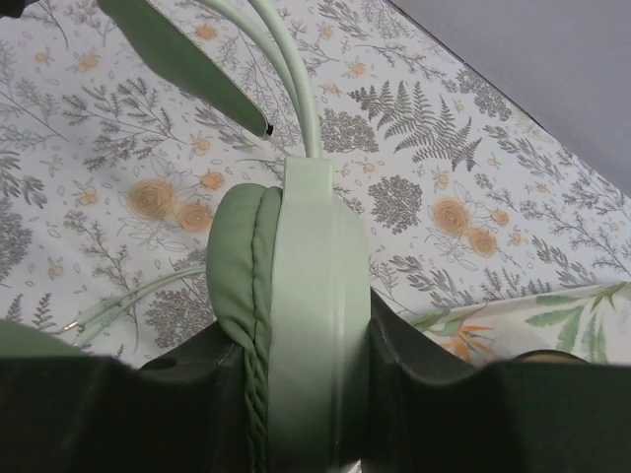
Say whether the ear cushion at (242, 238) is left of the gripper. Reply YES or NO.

YES

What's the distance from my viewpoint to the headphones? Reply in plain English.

3.9 inches from the camera.

